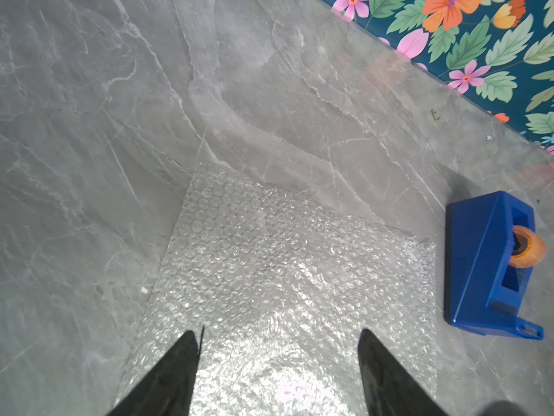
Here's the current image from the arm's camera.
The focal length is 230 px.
Determine the left-right offset of the bubble wrap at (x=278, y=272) from the fingertips. [millimeters] Number only. Use signs: + is right.
-8

Would the gripper still be short of the bubble wrap after advancing 200 mm in the direction it points? Write 1 for yes and 0 for no.
0

